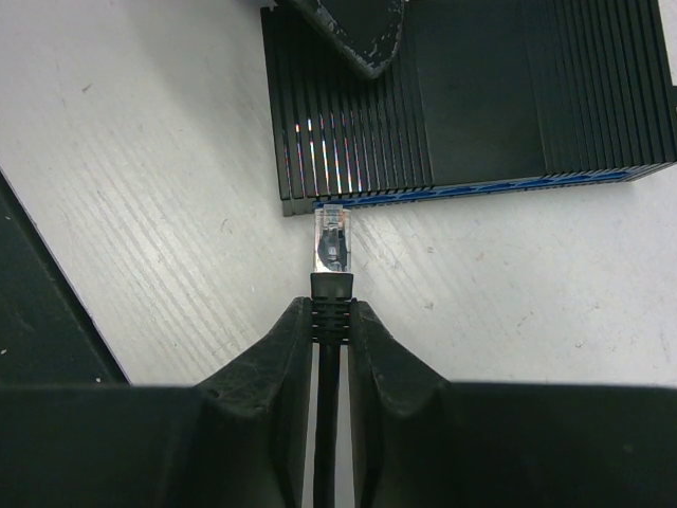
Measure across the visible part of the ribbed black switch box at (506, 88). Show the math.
Actual size ≈ 13.7 cm
Endpoints: (272, 112), (669, 72)
Size in the image = √((669 − 272)² + (112 − 72)²) = 399 px
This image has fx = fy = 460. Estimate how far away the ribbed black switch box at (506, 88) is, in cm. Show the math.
Distance = focal length × actual size / size in the image = 460 × 13.7 / 399 = 15.8 cm
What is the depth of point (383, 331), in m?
0.113
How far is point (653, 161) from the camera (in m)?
0.154
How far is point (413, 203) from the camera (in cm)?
17.5
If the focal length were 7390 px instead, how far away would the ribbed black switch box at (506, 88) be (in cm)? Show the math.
Distance = focal length × actual size / size in the image = 7390 × 13.7 / 399 = 253.7 cm
